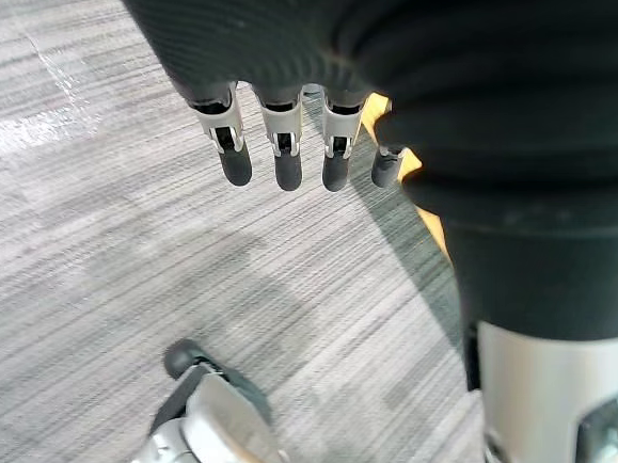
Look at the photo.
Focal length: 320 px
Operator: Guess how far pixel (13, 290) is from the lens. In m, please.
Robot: Around 0.465 m.
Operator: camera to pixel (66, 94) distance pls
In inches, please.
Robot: The depth is 21.6 in.
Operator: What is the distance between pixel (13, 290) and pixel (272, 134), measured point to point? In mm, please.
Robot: Roughly 518 mm.
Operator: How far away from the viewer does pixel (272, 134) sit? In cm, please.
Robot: About 16.0 cm.
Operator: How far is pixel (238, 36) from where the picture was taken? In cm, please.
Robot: That's 6.8 cm.
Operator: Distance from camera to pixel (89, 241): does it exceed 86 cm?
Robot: No.
